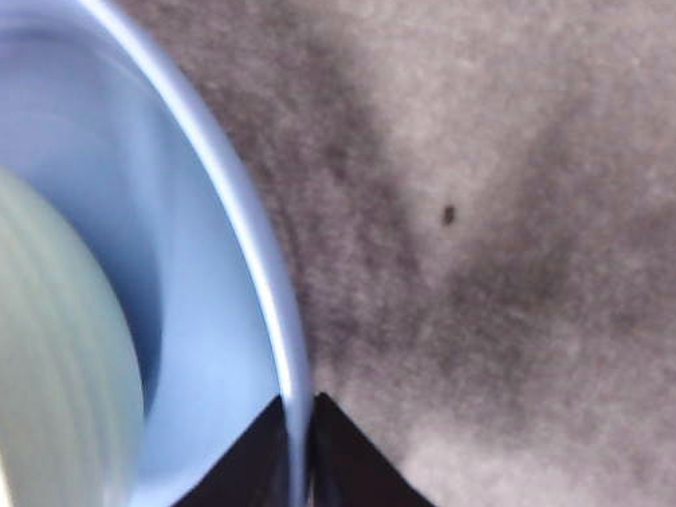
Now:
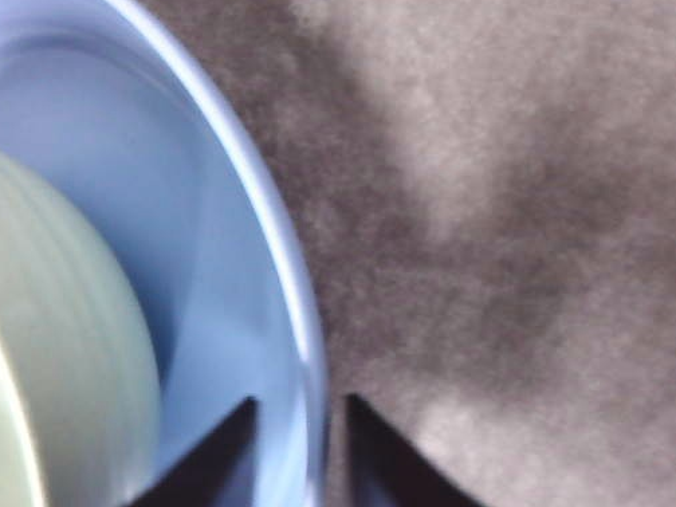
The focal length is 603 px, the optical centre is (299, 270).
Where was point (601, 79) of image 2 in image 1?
out of view
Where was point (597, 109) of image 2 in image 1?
out of view
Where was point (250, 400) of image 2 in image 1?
on the gripper
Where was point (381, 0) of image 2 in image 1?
out of view
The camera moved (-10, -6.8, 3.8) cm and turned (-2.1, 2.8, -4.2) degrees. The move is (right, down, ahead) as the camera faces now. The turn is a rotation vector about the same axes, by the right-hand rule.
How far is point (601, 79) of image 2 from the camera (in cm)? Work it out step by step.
Same point in image 1: out of view, so can't triangulate
Estimated depth ≈ 10.0 cm
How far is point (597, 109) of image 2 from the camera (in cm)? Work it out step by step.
Same point in image 1: out of view, so can't triangulate
Estimated depth ≈ 10.1 cm
